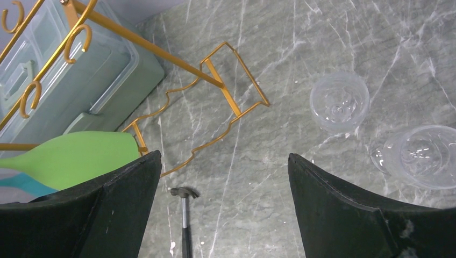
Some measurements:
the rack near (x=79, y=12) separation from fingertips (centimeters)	18.4
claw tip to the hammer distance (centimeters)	39.9
